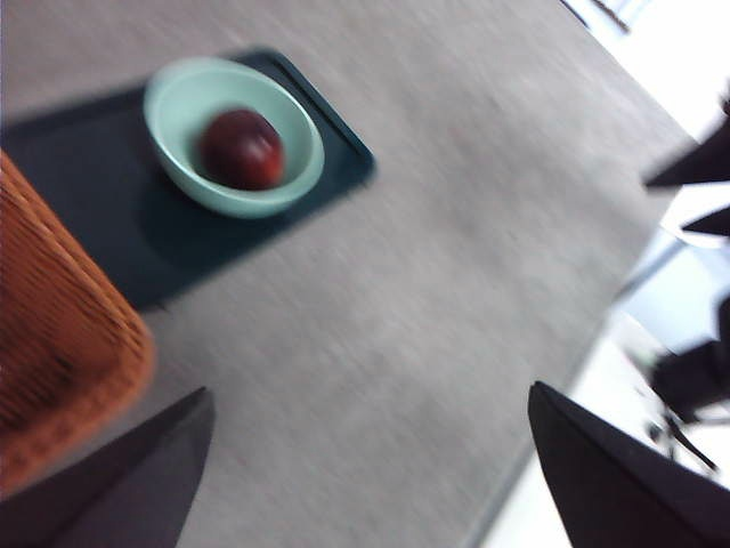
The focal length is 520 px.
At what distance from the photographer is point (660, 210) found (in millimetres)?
687

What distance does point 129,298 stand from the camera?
13.39 inches

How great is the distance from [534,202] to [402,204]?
17.6 centimetres

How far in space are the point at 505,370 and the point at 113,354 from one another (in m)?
0.310

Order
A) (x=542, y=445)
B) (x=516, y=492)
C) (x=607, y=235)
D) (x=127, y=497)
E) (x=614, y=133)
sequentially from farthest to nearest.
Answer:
(x=614, y=133)
(x=607, y=235)
(x=516, y=492)
(x=542, y=445)
(x=127, y=497)

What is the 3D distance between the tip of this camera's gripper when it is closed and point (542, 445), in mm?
38

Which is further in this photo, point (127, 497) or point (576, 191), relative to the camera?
point (576, 191)

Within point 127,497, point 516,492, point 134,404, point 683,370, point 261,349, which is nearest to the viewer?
point 127,497

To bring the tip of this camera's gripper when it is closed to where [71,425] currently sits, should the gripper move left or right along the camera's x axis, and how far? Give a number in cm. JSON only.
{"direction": "left", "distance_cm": 14.2}

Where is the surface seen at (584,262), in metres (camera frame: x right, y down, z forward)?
(0.230, -0.014, 0.567)

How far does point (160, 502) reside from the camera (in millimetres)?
97

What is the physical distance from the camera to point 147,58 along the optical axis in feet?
1.469

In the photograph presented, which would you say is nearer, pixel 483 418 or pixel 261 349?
pixel 261 349

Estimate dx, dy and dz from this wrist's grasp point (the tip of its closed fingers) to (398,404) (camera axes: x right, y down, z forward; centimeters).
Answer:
(1.8, 6.9, 26.8)

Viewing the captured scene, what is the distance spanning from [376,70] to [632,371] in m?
0.412

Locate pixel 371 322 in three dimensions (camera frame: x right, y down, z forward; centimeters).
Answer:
(-0.2, 3.8, 41.5)

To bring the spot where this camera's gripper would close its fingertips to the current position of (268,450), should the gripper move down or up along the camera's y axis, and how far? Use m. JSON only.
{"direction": "down", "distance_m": 0.084}

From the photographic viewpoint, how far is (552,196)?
0.599m

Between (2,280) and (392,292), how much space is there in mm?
270

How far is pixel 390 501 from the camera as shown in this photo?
0.355 metres

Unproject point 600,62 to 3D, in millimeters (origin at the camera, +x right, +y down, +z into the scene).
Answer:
(360, -337, 826)

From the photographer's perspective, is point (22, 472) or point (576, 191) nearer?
point (22, 472)

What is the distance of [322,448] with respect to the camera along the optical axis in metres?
0.352

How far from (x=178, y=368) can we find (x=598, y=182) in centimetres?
54.8

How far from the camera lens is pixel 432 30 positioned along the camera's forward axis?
0.662 meters

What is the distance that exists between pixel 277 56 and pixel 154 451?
1.610ft

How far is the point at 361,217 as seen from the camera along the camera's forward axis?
464mm
